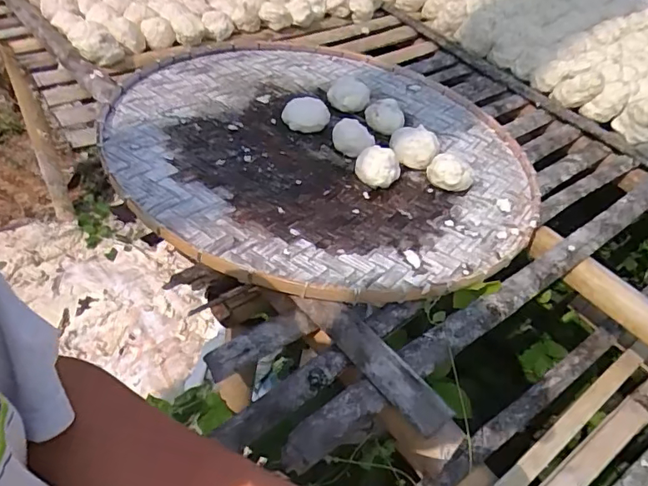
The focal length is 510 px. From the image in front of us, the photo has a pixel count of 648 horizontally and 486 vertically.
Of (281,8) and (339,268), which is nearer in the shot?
(339,268)

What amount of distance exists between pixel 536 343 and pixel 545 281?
2.758 ft

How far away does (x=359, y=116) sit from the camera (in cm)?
96.5

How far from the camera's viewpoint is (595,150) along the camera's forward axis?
105.4 cm

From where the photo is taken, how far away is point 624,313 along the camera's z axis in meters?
0.772

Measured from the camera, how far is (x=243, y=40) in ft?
3.720

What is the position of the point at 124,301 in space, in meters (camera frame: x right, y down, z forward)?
(-0.642, 0.188, 1.656)

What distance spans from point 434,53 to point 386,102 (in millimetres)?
416

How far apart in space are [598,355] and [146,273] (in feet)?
4.499

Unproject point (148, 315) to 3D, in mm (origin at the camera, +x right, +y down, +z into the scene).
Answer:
(-557, 231, 1636)

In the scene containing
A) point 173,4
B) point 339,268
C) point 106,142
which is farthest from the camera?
point 173,4

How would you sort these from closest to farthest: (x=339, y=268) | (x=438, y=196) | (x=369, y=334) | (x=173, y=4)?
(x=369, y=334)
(x=339, y=268)
(x=438, y=196)
(x=173, y=4)

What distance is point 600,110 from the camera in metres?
1.113

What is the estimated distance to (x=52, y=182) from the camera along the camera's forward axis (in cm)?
179.1

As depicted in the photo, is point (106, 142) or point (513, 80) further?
point (513, 80)

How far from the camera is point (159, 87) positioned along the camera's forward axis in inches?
36.30

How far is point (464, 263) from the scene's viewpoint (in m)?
0.719

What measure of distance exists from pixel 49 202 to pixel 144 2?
1.013 m

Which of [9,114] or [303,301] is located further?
[9,114]

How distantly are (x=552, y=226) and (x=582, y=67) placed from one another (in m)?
0.524

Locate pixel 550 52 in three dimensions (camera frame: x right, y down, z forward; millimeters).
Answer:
(535, -452, 1199)

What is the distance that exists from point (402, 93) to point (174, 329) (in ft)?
3.312

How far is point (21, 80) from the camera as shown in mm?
1505
